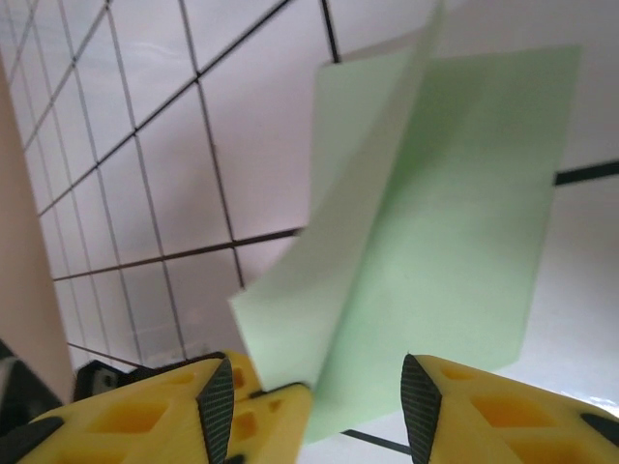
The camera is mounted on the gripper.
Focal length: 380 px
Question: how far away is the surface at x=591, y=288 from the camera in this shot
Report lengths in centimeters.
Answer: 10.7

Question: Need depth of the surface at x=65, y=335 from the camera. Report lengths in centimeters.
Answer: 60.1

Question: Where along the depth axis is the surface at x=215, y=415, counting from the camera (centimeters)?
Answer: 8.2

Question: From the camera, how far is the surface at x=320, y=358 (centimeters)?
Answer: 16.2

